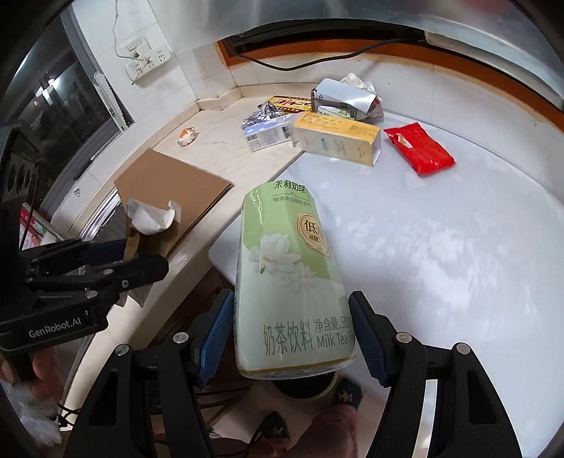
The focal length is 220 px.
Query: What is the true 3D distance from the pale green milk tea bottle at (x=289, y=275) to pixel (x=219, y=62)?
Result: Approx. 71.6 cm
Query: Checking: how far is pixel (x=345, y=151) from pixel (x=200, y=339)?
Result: Approx. 25.9 cm
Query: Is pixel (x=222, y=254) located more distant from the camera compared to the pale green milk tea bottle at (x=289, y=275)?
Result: Yes
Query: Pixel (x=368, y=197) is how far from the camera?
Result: Approx. 22.4 cm
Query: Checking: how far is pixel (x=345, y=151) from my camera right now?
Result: Approx. 25.4 cm
